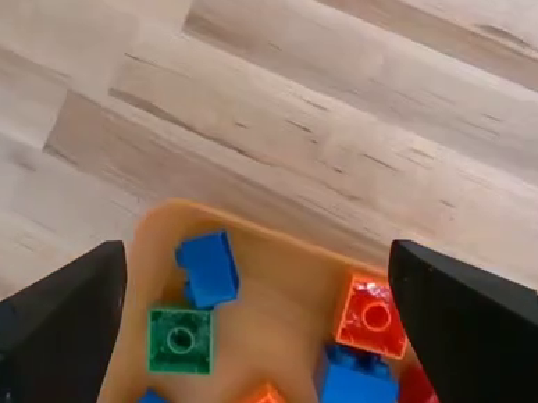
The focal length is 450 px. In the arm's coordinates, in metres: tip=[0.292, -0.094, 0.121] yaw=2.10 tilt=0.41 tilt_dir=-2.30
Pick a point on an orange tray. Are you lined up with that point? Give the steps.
Orange tray: at (271, 325)
Where the gripper would land: (272, 224)
Gap right in the image ≈ 0.000 m
Gap up in the image ≈ -0.054 m
Image right, in the arm's axes = (cos(yaw), sin(yaw)) = (cos(2.10), sin(2.10)) = (-0.505, 0.863)
Image up, in the arm's axes = (-sin(yaw), cos(yaw)) = (-0.863, -0.505)
Move = gap right × image right + gap up × image up = 0.000 × (-0.505, 0.863) + (-0.054) × (-0.863, -0.505) = (0.047, 0.027) m
Goal = tip + move = (0.292, -0.094) + (0.047, 0.027) = (0.339, -0.067) m
Length of the move = √(0.047² + 0.027²) = 0.054 m
Lined up (within 0.02 m)? 0.054 ≥ 0.02, so no
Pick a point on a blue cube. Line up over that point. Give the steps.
Blue cube: at (203, 255)
Where the gripper would land: (272, 224)
Gap right in the image ≈ -0.031 m
Gap up in the image ≈ -0.013 m
Image right, in the arm's axes = (cos(yaw), sin(yaw)) = (cos(2.10), sin(2.10)) = (-0.505, 0.863)
Image up, in the arm's axes = (-sin(yaw), cos(yaw)) = (-0.863, -0.505)
Move = gap right × image right + gap up × image up = -0.031 × (-0.505, 0.863) + (-0.013) × (-0.863, -0.505) = (0.027, -0.020) m
Goal = tip + move = (0.292, -0.094) + (0.027, -0.020) = (0.319, -0.114) m
Length of the move = √(0.027² + (-0.020)²) = 0.034 m
Lined up before the move (within 0.02 m)? 0.034 ≥ 0.02, so no
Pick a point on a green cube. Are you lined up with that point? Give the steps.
Green cube: at (181, 327)
Where the gripper would land: (272, 224)
Gap right in the image ≈ -0.044 m
Gap up in the image ≈ -0.050 m
Image right, in the arm's axes = (cos(yaw), sin(yaw)) = (cos(2.10), sin(2.10)) = (-0.505, 0.863)
Image up, in the arm's axes = (-sin(yaw), cos(yaw)) = (-0.863, -0.505)
Move = gap right × image right + gap up × image up = -0.044 × (-0.505, 0.863) + (-0.050) × (-0.863, -0.505) = (0.065, -0.013) m
Goal = tip + move = (0.292, -0.094) + (0.065, -0.013) = (0.357, -0.107) m
Length of the move = √(0.065² + (-0.013)²) = 0.066 m
Lined up (within 0.02 m)? 0.066 ≥ 0.02, so no
